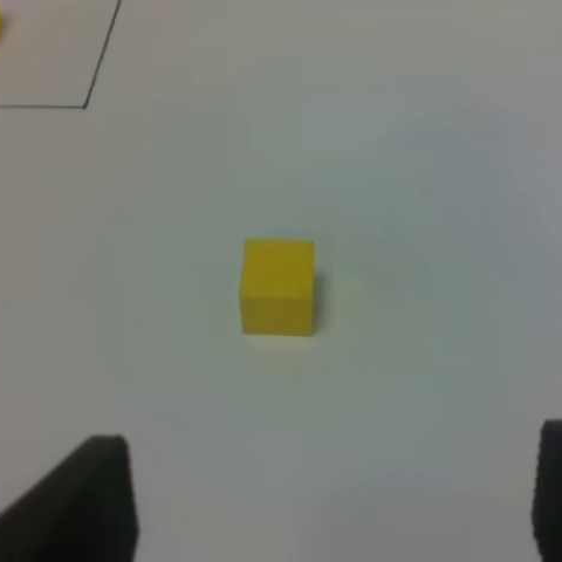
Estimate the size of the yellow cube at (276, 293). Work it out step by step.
Physical size ≈ 5.3 cm
Edge pixels: (276, 240), (276, 334)
Size in pixels = 334 - 240 = 94 px
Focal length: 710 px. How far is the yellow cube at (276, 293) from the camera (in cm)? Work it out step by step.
Distance = focal length × physical size / size in pixels = 710 × 5.3 / 94 = 40.0 cm
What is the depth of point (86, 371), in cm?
39.0
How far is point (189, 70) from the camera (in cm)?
55.2
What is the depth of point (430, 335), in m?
0.408
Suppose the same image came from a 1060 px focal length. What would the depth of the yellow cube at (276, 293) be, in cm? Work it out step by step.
Distance = focal length × physical size / size in pixels = 1060 × 5.3 / 94 = 59.8 cm
